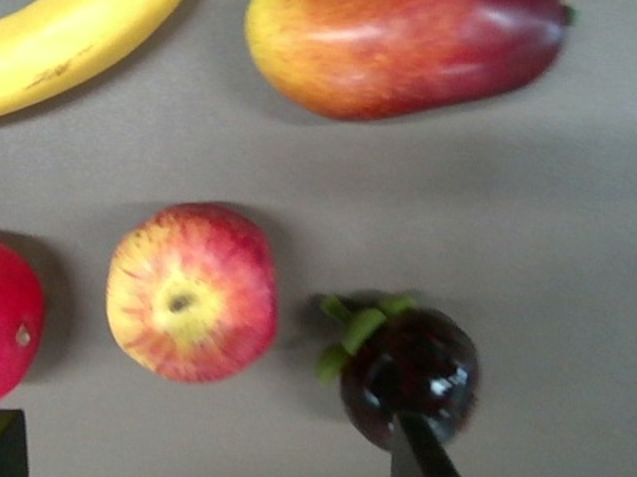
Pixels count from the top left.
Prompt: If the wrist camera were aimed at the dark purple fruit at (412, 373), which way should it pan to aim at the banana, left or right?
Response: left

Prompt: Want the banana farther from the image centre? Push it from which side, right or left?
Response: right

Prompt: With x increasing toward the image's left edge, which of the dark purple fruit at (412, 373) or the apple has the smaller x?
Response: the dark purple fruit

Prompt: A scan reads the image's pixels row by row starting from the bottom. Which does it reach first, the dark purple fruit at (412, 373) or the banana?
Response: the dark purple fruit

